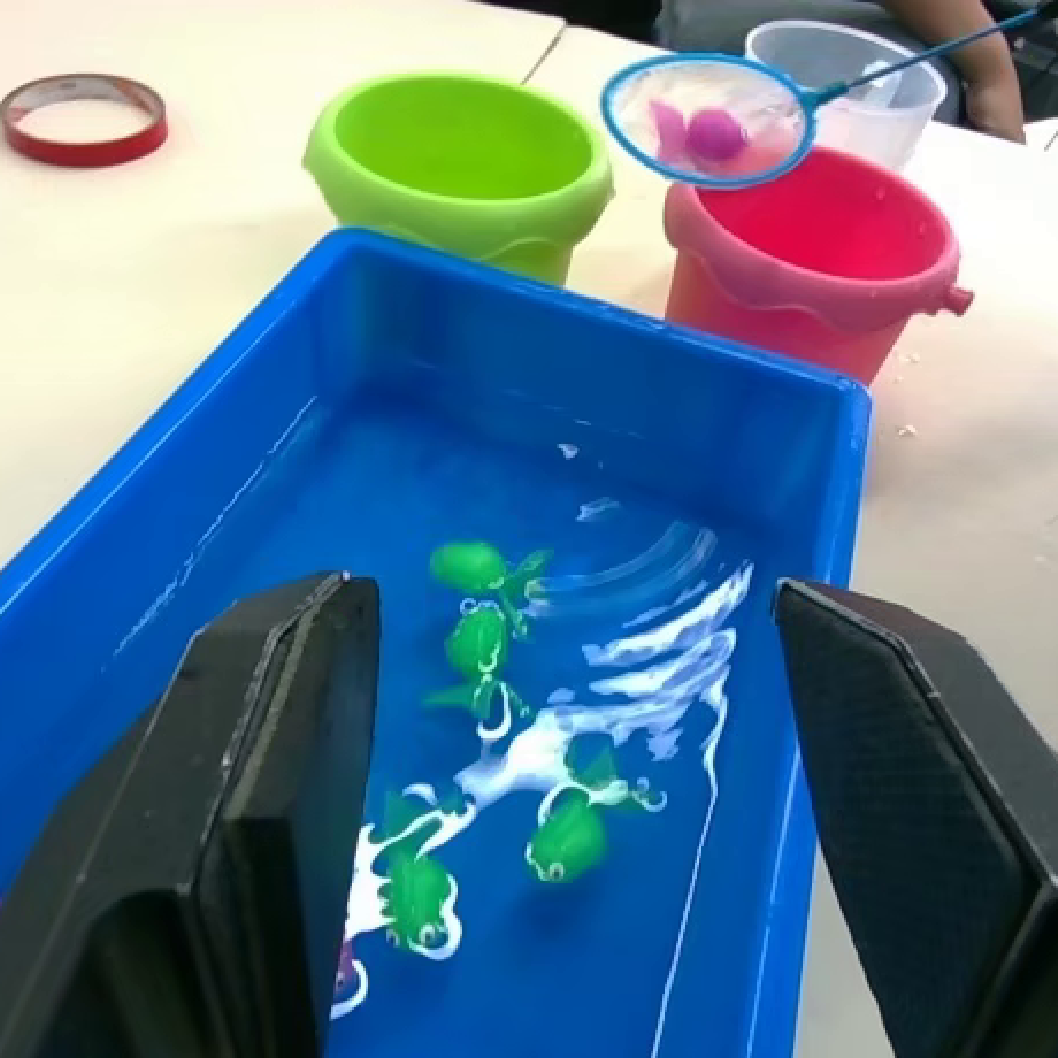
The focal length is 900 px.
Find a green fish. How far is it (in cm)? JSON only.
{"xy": [419, 886], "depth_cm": 21.5}
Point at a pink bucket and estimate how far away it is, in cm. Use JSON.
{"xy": [838, 217], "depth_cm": 37.1}
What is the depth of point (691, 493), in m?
0.313
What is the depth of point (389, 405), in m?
0.336
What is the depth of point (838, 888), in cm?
8.1
